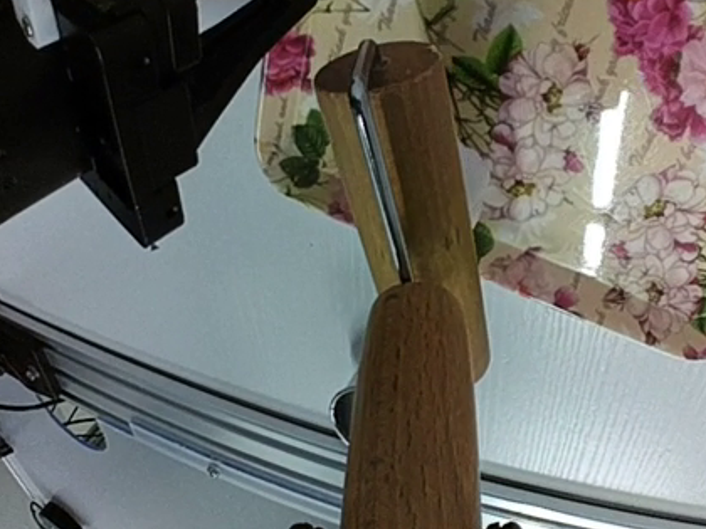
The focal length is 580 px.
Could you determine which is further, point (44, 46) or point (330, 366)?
point (330, 366)

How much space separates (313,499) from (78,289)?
0.226 meters

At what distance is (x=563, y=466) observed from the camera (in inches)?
11.34

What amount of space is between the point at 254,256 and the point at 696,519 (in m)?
0.291

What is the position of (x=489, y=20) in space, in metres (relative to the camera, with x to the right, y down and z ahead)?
(0.046, -0.084, 0.183)

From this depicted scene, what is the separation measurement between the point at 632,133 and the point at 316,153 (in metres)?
0.128

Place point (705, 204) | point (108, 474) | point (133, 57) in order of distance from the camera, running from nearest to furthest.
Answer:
point (133, 57) < point (705, 204) < point (108, 474)

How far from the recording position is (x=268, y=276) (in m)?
0.299

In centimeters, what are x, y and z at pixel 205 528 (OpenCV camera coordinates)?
(-14.7, 25.5, 51.4)

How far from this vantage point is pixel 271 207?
27.4cm

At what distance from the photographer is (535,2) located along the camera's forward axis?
173 millimetres

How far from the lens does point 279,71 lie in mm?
221

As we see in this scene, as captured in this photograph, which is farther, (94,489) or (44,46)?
(94,489)

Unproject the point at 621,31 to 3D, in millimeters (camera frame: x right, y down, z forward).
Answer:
(86, -77, 165)

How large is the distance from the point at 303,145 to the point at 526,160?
94 mm

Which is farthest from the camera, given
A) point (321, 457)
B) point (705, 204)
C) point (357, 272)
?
point (321, 457)

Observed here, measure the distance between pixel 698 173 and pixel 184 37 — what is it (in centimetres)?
17.3

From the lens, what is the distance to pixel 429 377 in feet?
0.355

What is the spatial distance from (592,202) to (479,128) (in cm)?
5.1

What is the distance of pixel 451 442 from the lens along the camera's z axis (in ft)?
0.322

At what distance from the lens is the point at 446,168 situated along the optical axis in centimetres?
13.5

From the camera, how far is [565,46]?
177 millimetres

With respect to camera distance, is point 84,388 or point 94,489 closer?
point 84,388
